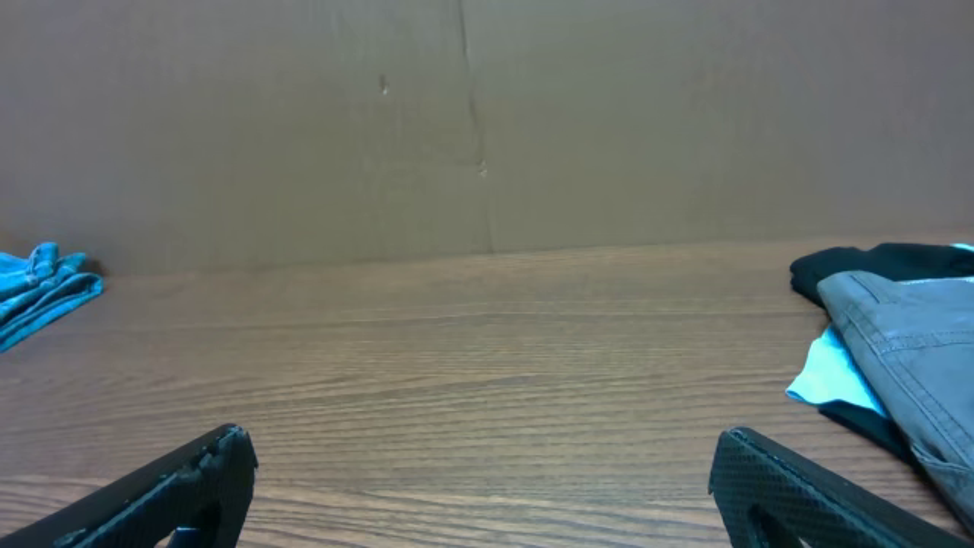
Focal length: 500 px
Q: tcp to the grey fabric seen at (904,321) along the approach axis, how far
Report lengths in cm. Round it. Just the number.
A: 22
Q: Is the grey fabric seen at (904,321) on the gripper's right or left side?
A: right
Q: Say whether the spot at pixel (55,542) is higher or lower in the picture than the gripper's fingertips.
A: lower
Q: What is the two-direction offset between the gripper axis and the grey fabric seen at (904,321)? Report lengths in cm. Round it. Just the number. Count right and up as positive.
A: [29, -10]
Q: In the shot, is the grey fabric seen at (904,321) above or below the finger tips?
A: above
